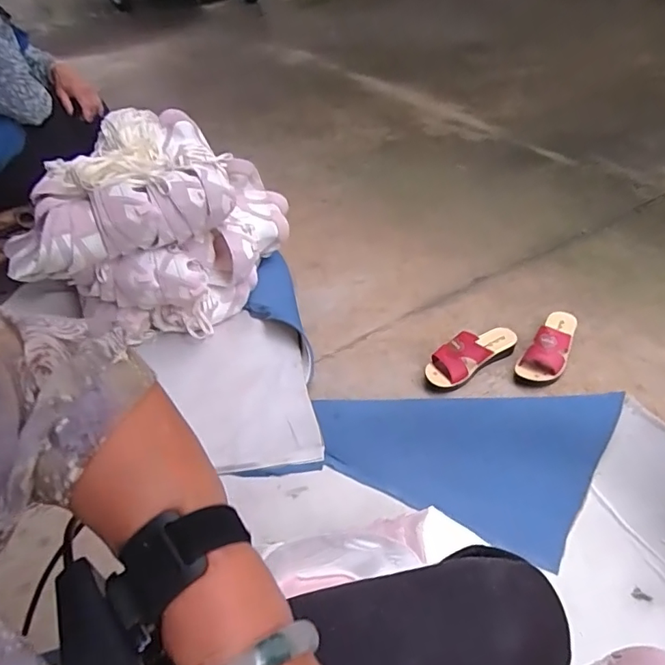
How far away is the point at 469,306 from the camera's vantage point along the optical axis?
120.8 cm

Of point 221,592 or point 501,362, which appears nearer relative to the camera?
point 221,592

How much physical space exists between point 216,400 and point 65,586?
795 millimetres

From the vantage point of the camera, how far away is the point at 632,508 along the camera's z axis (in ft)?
2.511

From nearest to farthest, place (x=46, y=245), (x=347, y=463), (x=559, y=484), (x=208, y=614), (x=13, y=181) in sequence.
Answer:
1. (x=208, y=614)
2. (x=559, y=484)
3. (x=347, y=463)
4. (x=46, y=245)
5. (x=13, y=181)

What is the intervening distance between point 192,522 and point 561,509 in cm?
73.4

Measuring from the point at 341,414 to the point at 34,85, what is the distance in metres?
0.972

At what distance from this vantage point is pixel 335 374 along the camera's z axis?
1.094 metres

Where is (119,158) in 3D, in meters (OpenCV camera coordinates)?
(-0.423, -0.348, 1.064)

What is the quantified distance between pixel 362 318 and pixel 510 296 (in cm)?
37.1

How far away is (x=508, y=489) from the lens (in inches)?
32.95

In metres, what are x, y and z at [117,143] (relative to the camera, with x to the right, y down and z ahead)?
(-0.467, -0.414, 1.165)

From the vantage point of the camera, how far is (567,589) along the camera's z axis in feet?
2.372

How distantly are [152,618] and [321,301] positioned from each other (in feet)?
3.479

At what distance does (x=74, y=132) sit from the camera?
1255 millimetres

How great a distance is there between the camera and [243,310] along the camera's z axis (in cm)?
123.1

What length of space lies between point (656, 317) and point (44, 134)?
144.4 centimetres

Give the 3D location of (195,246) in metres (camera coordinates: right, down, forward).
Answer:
(-0.298, -0.189, 1.155)

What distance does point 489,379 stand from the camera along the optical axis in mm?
1032

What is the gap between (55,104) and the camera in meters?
1.304

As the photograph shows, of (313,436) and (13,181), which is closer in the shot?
(313,436)

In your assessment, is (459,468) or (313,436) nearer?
(459,468)

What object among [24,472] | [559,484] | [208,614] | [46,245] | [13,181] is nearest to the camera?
[208,614]
